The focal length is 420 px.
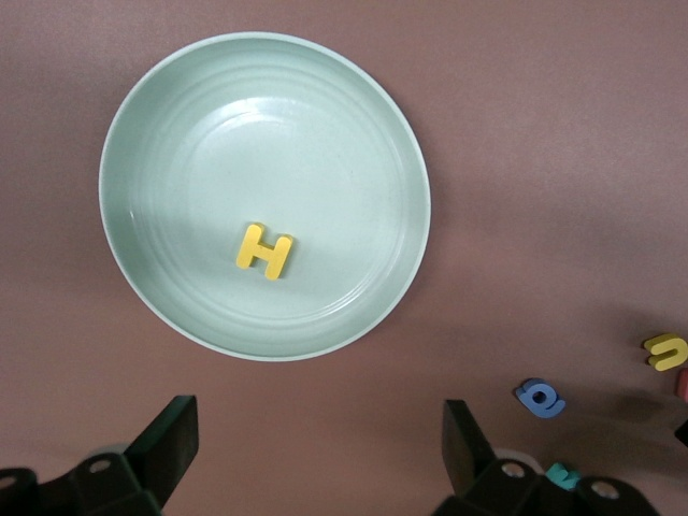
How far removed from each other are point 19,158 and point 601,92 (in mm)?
367

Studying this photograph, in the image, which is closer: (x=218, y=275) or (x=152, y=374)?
(x=218, y=275)

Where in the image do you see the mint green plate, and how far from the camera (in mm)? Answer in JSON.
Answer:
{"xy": [161, 108], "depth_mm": 245}

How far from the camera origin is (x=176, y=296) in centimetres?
28.0

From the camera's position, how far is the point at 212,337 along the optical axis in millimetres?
279

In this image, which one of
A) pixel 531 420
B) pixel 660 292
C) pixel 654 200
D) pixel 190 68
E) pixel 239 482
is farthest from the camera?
pixel 239 482

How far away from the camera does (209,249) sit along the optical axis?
0.281m

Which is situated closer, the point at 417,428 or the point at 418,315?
the point at 418,315

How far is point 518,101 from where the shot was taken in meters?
0.250

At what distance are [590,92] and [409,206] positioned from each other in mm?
128

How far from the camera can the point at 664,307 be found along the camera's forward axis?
0.291 metres

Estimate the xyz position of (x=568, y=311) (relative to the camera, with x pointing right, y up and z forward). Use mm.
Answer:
(156, -34, 293)

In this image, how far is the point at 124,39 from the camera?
0.804 ft

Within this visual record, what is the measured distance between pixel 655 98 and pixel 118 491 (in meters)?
0.320

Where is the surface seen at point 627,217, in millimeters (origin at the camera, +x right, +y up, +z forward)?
(184, 29, 271)

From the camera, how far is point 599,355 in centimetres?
30.4

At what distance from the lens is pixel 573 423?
322 mm

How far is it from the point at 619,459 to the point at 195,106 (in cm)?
40.9
